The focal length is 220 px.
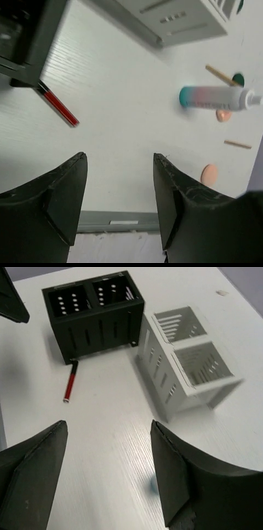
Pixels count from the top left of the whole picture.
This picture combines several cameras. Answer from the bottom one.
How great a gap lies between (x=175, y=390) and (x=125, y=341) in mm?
202

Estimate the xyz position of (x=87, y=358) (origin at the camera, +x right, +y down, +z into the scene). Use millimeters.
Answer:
(-107, -98, 517)

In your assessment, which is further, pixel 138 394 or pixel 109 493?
pixel 138 394

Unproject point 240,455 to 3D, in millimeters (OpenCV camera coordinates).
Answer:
(216, 113, 434)

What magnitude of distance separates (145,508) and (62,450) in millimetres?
304

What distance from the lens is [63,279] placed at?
2.097ft

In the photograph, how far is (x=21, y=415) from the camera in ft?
1.455

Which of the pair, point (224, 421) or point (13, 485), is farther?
point (224, 421)

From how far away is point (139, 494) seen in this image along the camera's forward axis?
391 millimetres

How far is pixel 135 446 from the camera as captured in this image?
43.0 centimetres

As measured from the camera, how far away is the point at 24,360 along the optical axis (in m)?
0.504

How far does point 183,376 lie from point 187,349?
0.064 metres

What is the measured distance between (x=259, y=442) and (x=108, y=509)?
32.9 centimetres

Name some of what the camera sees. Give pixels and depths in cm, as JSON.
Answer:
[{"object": "black holder", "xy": [93, 314], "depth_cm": 40.5}, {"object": "red-and-black tube", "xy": [69, 385], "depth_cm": 47.3}, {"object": "white two-compartment box", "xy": [186, 359], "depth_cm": 41.8}]

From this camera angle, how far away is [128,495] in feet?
1.276

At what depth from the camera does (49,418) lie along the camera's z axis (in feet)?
1.456

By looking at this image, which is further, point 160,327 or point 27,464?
point 160,327

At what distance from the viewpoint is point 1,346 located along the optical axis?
52.0 cm
